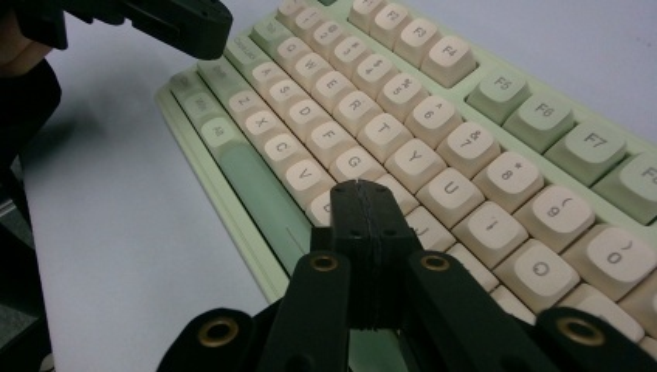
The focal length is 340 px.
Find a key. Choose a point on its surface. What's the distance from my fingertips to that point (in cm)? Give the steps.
Where the fingertips would meet: at (354, 205), depth ≈ 11.2 cm
Key: at (535, 272), depth ≈ 10.4 cm
Forward = object depth − fingertip depth = 10.4 − 11.2 = -0.8 cm
Right of the fingertips ≈ 5.5 cm
Down from the fingertips ≈ 2.0 cm
Total distance = √(forward² + right² + down²) = √((-0.8)² + 5.5² + 2.0²) = 5.9 cm
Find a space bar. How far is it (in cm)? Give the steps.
Position in the image: (281, 220)
Edges: (251, 217), (287, 193)
Span in the image = √((287 − 251)² + (217 − 193)²) = 43 px
True span ≈ 1.8 cm
Distance = focal length × true span ÷ span in the image = 340 × 1.8 ÷ 43 = 14.2 cm
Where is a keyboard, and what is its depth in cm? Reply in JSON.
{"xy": [347, 93], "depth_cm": 15.6}
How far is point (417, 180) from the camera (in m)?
0.13
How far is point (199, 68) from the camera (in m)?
0.19
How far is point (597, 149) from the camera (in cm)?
11.3
